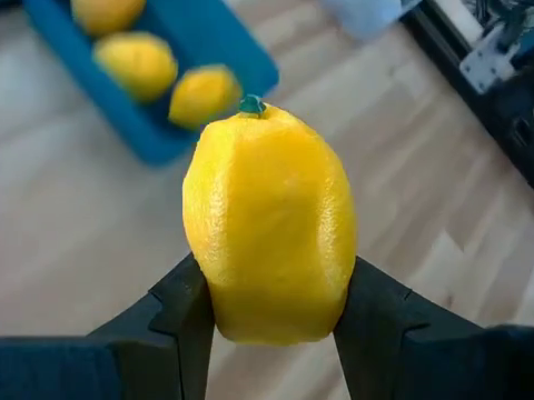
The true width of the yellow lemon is 4 cm.
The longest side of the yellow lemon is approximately 6 cm.
